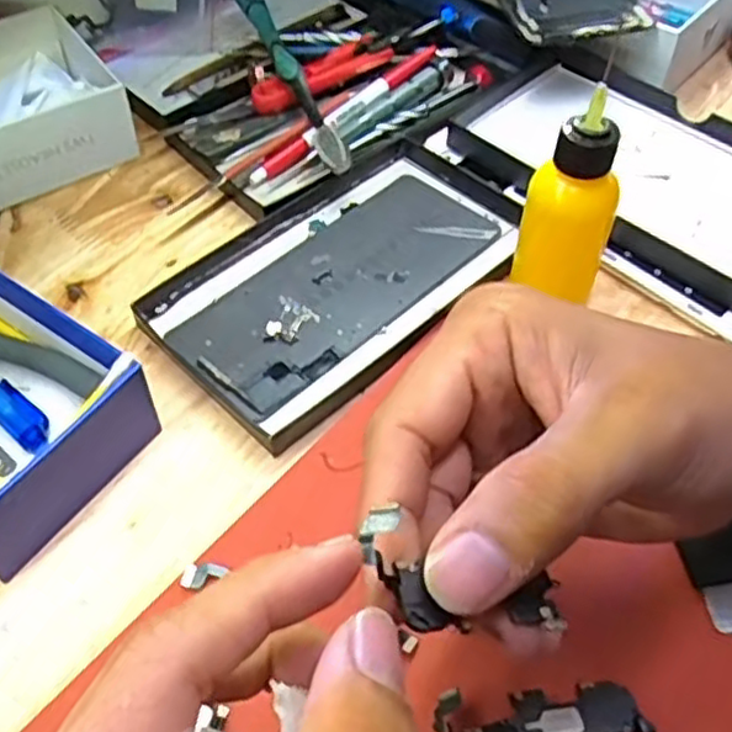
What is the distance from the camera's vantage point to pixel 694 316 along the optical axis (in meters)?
0.356

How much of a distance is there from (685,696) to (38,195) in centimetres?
36.2

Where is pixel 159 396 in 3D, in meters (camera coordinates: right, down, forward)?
(-0.087, 0.013, 0.330)

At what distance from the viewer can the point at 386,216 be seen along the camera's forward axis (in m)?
0.393

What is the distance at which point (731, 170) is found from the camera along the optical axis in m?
0.428

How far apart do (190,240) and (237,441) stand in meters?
0.118

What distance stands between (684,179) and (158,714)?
41.9 cm

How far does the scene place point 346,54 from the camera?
44.1 cm

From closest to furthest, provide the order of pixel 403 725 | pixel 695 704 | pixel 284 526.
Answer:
pixel 403 725 < pixel 695 704 < pixel 284 526

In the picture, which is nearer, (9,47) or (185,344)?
(185,344)

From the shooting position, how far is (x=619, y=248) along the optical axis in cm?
37.9

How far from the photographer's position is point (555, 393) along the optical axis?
204mm

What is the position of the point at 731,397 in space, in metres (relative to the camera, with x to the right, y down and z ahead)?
(0.090, 0.008, 0.201)

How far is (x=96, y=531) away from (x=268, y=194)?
19.2cm

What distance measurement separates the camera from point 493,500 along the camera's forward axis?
17.8 centimetres

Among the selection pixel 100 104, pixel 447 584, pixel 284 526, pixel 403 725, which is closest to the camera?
pixel 403 725

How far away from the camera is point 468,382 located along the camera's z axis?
0.672 ft

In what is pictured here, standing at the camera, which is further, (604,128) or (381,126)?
(381,126)

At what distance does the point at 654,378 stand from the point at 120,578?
0.196m

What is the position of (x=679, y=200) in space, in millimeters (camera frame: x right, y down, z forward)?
(181, -96, 468)

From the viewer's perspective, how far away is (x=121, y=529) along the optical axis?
0.971 feet

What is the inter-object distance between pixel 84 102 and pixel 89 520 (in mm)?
208

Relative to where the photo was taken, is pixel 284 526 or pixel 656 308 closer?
pixel 284 526
